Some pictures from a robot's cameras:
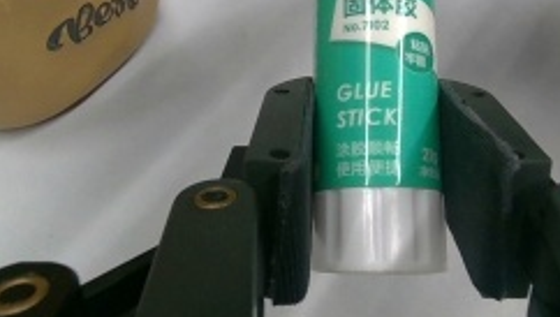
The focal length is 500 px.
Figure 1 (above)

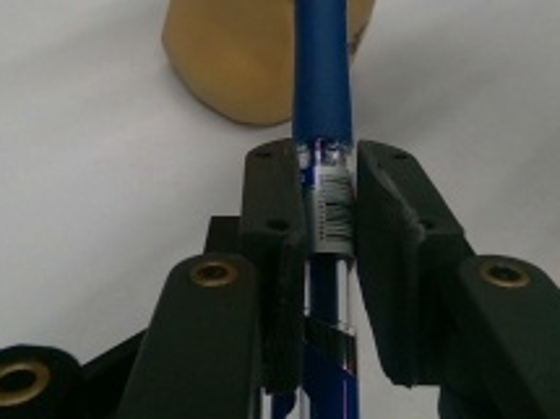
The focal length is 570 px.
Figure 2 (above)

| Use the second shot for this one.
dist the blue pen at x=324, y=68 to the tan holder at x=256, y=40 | 10.3 cm |
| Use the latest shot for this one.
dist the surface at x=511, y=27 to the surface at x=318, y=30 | 24.6 cm |
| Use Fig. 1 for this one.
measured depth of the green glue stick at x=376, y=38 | 8.3 cm |
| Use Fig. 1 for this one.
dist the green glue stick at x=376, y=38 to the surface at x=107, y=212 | 10.0 cm |
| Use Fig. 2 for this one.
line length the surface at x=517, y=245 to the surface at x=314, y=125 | 15.4 cm |
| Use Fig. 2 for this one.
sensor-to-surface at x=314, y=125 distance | 9.5 cm |
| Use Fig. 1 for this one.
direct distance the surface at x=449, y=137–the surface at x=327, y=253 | 2.9 cm |
